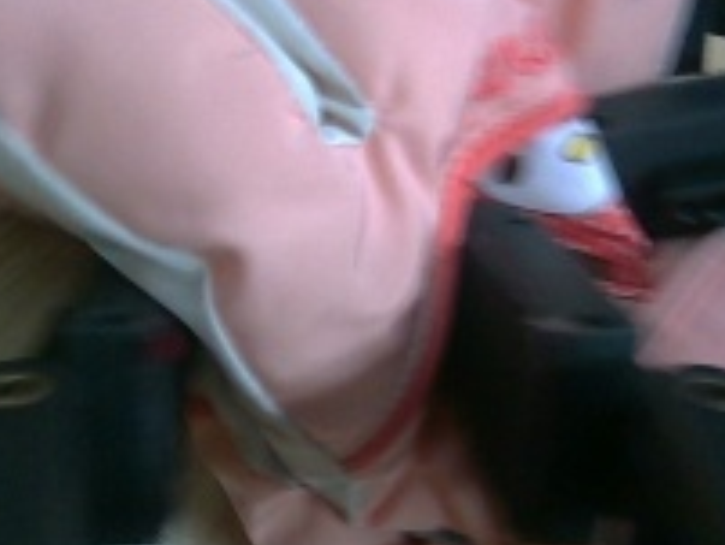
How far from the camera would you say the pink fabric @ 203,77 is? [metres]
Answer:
0.077 m
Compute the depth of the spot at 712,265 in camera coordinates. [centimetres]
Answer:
9.9 cm
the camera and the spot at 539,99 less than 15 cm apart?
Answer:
yes
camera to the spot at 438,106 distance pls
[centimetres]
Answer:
9.1 cm
